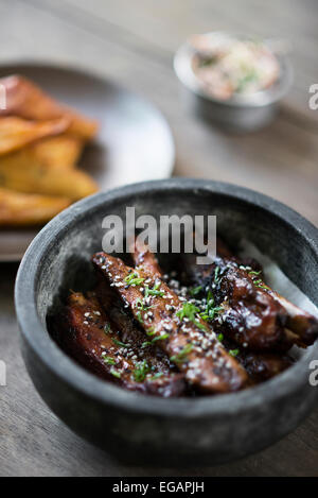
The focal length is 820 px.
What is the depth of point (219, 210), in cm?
39.8
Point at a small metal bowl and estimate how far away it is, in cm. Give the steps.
Pixel: (237, 104)
Edges: (178, 78), (278, 103)
Span in the image = √((278 − 178)² + (103 − 78)²) = 103 px
True span ≈ 7.0 cm
Depth = focal length × true span / span in the image = 820 × 7.0 / 103 = 55.7 cm
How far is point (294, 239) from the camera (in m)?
0.379
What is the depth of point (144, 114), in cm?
54.4
